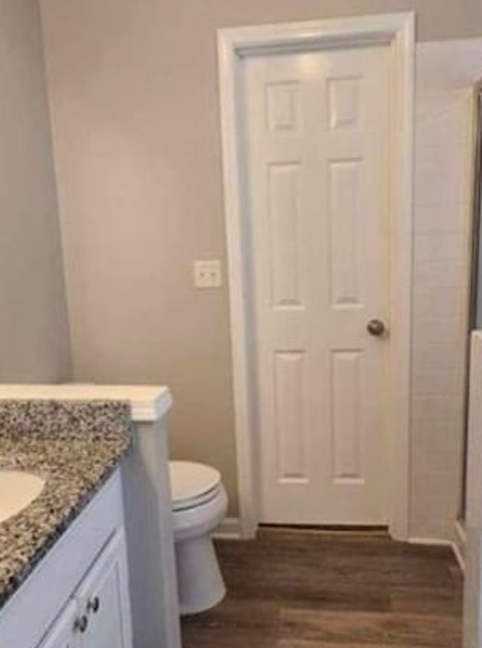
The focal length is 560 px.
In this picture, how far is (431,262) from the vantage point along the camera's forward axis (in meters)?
2.23

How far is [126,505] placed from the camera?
1480 millimetres

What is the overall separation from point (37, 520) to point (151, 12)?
6.51 ft

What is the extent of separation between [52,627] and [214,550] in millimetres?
1298

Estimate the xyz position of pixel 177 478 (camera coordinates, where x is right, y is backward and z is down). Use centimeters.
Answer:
(-23, -203, 56)

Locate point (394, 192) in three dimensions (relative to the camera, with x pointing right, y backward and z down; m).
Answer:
(0.60, -2.20, -0.51)

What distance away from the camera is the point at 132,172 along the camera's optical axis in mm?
2325

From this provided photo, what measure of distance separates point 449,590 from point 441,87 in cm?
189

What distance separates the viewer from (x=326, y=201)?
7.57 feet

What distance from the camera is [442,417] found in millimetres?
2298

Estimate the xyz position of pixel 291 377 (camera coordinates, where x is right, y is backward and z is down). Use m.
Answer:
(0.22, -2.45, 0.23)

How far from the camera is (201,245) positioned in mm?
2330

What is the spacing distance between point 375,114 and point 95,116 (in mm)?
1129

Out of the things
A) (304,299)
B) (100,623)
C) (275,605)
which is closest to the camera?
(100,623)

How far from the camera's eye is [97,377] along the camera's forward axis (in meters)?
2.49

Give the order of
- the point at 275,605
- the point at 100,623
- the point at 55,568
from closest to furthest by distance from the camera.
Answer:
the point at 55,568, the point at 100,623, the point at 275,605

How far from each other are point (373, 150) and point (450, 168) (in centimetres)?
30

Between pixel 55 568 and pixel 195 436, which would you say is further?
pixel 195 436

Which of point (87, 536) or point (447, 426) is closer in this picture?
point (87, 536)

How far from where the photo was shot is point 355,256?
233cm

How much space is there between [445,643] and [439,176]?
1.66 m

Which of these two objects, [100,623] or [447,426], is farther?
[447,426]

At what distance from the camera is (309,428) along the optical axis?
8.13ft
